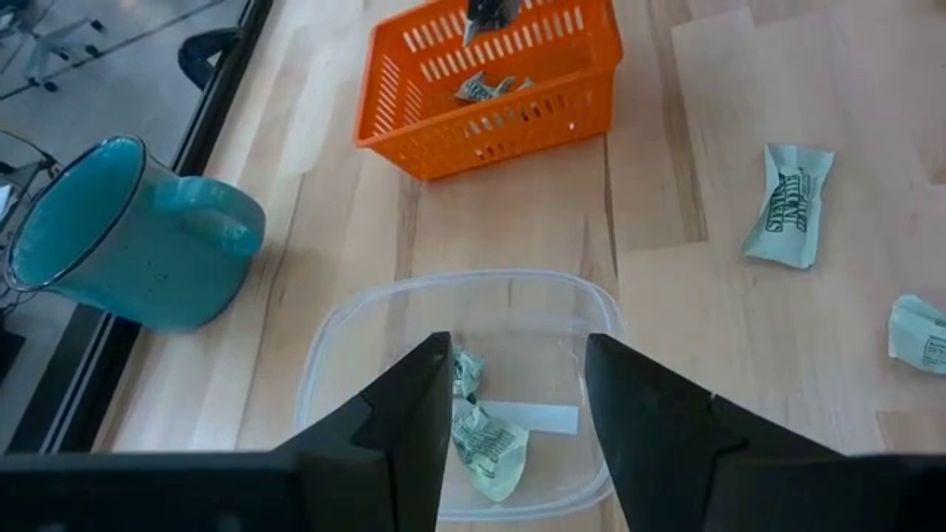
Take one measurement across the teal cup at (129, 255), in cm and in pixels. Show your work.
Real size ≈ 9.3 cm
Edges: (103, 307), (172, 172)
Size in the image = √((172 - 103)² + (307 - 172)²) = 152 px
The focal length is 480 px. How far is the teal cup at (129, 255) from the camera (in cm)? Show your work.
Depth = focal length · real size / size in the image = 480 · 9.3 / 152 = 29.4 cm
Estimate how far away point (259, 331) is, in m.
0.317
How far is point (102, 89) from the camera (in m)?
3.018
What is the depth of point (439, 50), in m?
0.332
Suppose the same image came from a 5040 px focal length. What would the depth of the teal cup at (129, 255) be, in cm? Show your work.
Depth = focal length · real size / size in the image = 5040 · 9.3 / 152 = 308.4 cm
